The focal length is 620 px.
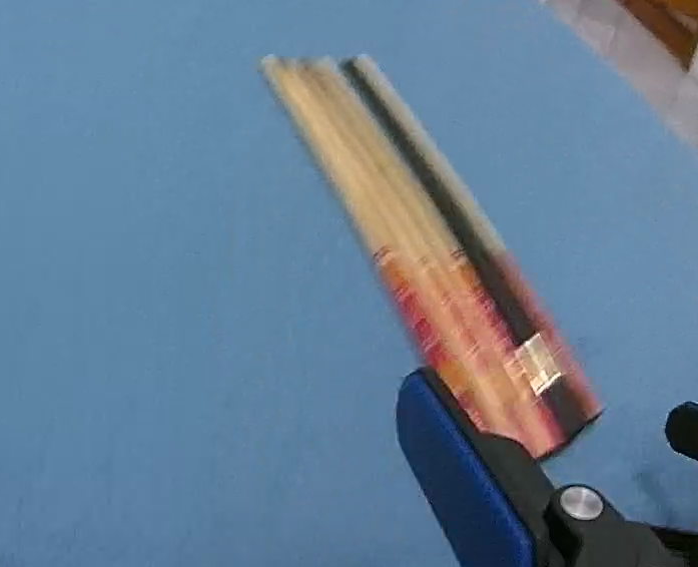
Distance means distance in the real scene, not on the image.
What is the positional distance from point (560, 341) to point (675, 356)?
0.071 m

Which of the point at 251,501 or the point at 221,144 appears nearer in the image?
the point at 251,501

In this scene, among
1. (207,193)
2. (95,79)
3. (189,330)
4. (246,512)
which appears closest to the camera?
(246,512)

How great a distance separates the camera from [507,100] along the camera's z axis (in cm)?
36.0

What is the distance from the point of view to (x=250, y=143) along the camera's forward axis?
0.884 feet

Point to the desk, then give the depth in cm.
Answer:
(68, 211), 21.5 cm

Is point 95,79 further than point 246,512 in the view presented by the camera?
Yes

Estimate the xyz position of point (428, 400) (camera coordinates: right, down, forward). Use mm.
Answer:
(15, 21, 109)

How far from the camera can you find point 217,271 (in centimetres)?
21.5

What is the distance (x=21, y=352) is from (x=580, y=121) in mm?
343

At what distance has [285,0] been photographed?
0.386 metres

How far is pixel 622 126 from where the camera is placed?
0.385m

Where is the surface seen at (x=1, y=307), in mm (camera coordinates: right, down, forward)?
(-113, 10, 180)

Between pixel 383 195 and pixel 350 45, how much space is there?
14.6 centimetres

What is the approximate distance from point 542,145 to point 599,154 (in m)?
0.044

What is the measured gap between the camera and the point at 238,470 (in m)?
0.170

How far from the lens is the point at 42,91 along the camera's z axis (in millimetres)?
261

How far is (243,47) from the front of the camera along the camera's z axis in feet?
1.074
